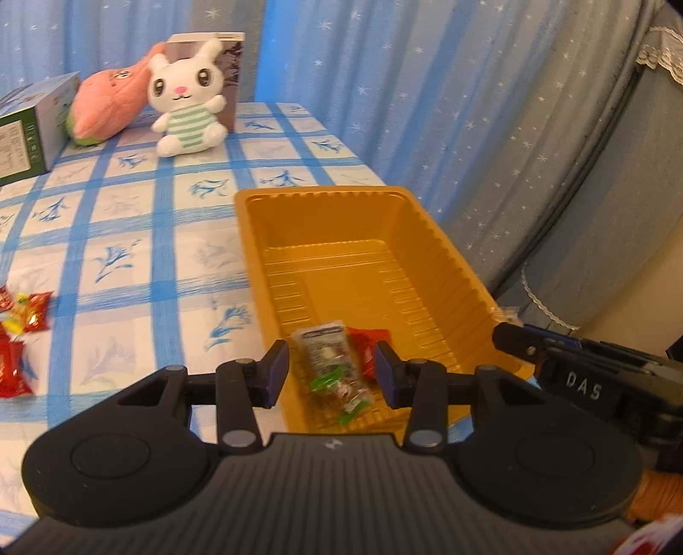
Question: Which sits further from the lens, point (430, 243) or point (295, 408)?
Answer: Probably point (430, 243).

Question: distance from point (261, 310) to point (430, 243)?
Answer: Around 21.0 cm, point to point.

Question: Let me know whether point (282, 69) is farther from the camera than 100 cm. Return a boolean.
Answer: False

Question: Estimate how far from the lens point (261, 310) is.
Answer: About 22.9 cm from the camera.

Question: Depth-wise, point (187, 274) or point (340, 81): which comes first?
Answer: Point (187, 274).

